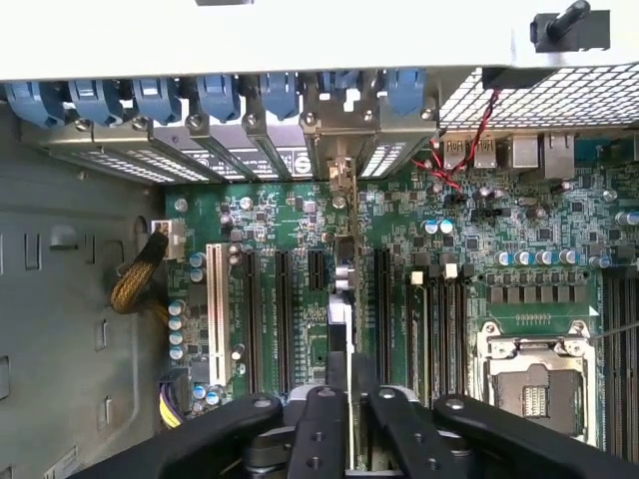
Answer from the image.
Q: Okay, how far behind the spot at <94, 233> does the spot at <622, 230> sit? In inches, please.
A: Approx. 2.3 in.
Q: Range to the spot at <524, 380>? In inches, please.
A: Approx. 9.6 in.
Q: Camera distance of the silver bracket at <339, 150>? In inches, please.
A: Approx. 6.4 in.
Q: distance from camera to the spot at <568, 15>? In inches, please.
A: Approx. 3.7 in.
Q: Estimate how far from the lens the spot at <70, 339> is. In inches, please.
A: Approx. 6.6 in.
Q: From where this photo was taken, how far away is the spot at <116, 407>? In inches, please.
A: Approx. 7.9 in.
